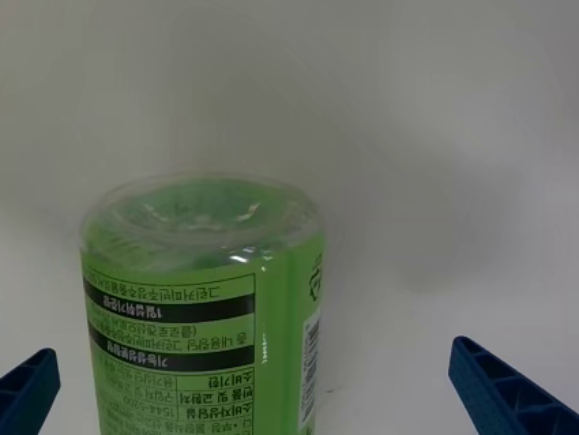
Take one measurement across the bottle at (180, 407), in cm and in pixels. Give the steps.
True span ~ 5.7 cm
Opposite edges: (97, 407), (315, 407)
Apparent span = 315 - 97 = 218 px
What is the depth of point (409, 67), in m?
0.148
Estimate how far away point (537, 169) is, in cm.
14.8
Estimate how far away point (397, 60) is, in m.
0.148
